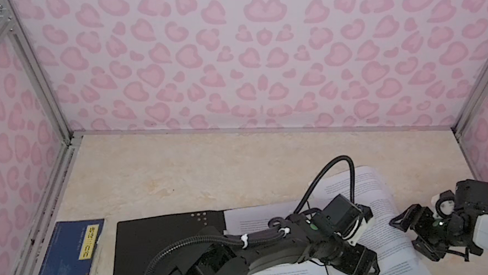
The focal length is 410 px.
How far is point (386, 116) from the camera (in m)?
1.241
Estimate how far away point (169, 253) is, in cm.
51.5
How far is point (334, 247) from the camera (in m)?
0.814
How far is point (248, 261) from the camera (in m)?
0.591
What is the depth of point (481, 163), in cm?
117.8
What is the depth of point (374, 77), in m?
1.132
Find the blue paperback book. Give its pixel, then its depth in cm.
(69, 259), 95.6 cm
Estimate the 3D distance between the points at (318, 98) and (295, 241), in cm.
60.4
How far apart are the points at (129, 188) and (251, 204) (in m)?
0.332
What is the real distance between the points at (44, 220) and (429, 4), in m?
1.095
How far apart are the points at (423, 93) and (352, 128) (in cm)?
22.0
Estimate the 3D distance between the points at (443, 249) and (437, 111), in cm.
50.0
